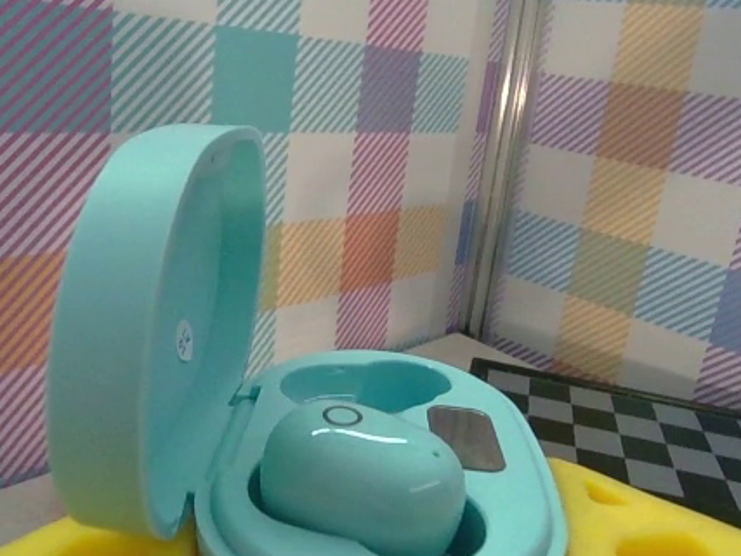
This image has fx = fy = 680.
If the camera's axes are x right, y down, z forward, what are the coordinates of the seated earbud relative to the camera, in cm?
(-0.3, 2.0, 6.3)
Where in 3D space is the lid, relative to the camera? Use the camera axes x right, y down, z forward and give the answer in cm.
(-1.7, 0.4, 5.2)
